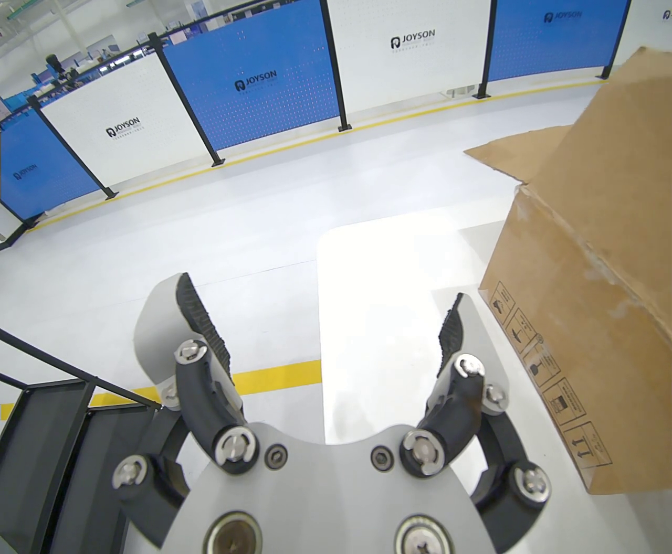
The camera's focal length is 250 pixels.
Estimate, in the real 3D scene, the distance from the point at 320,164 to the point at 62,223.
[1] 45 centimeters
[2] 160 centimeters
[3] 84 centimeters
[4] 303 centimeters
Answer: [4] 303 centimeters
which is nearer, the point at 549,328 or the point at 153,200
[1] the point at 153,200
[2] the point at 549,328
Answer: [2] the point at 549,328
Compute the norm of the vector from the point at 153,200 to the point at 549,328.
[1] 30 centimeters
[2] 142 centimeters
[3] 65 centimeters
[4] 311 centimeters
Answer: [4] 311 centimeters
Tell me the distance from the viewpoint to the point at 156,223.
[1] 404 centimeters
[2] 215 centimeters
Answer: [2] 215 centimeters
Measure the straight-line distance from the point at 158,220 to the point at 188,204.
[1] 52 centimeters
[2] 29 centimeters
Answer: [2] 29 centimeters
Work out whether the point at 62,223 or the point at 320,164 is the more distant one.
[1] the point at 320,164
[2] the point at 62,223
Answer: [2] the point at 62,223
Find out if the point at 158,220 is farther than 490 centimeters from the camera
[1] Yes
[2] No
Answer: [2] No
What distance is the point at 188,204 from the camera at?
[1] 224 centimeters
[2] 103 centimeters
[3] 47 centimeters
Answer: [1] 224 centimeters
